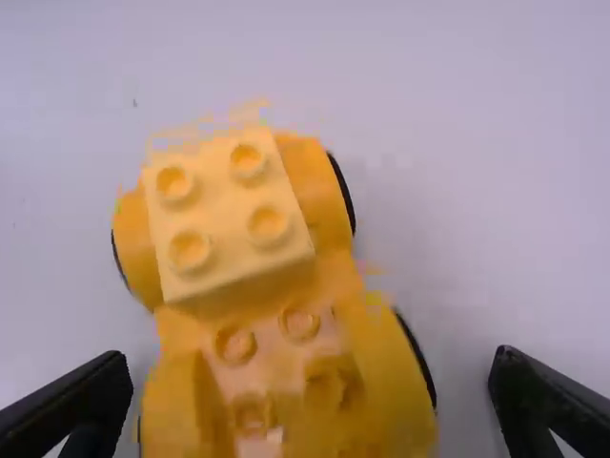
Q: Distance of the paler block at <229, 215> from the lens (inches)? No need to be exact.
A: Around 3in.
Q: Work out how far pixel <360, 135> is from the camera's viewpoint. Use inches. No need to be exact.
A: About 5in.
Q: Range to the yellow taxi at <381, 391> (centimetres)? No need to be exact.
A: 7cm, roughly.
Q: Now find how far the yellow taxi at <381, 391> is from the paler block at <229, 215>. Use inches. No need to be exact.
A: About 2in.
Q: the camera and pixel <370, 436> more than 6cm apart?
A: Yes
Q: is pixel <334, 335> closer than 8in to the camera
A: Yes
